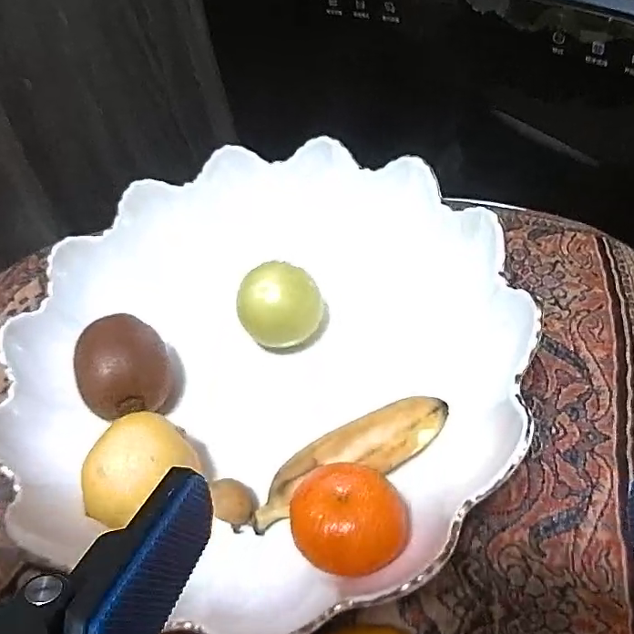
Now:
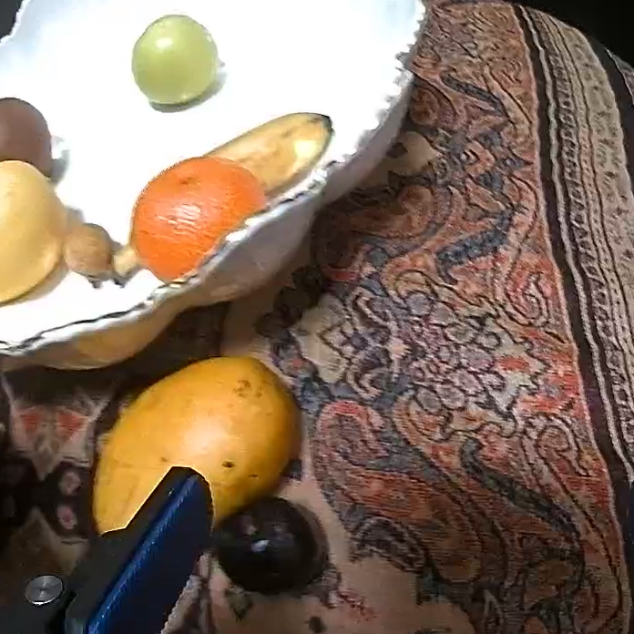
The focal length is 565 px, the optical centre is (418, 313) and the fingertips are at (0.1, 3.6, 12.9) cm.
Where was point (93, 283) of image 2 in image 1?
[234, 529]
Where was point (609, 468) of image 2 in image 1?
out of view
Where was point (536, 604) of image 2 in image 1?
out of view
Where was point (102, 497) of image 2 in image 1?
out of view
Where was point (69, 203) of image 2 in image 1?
[191, 432]
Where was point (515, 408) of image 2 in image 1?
out of view
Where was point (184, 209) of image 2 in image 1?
[339, 525]
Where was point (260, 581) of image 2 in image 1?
out of view
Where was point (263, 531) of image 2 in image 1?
out of view
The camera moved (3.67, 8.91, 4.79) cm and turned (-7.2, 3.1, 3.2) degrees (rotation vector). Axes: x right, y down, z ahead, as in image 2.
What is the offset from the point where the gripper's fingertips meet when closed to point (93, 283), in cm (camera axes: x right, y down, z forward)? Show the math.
Match in image 1: (234, 529)
Lens distortion: too large to triangulate
Depth by eye ≈ 20.7 cm
Right of the camera ≈ -13.5 cm
Down from the camera ≈ -1.2 cm
From the fingertips = (right, down, depth) − fingertips = (-13.5, -1.2, 20.7) − (0.1, 3.6, 12.9) = (-13.6, -4.8, 7.8) cm
Between the fingers? no
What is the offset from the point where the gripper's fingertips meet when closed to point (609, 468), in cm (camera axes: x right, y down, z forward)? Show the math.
Match in image 1: out of view, so can't triangulate
Depth by eye ≈ 16.4 cm
Right of the camera ≈ 6.0 cm
Down from the camera ≈ 4.8 cm
From the fingertips = (right, down, depth) − fingertips = (6.0, 4.8, 16.4) − (0.1, 3.6, 12.9) = (5.9, 1.2, 3.5) cm
Between the fingers? no
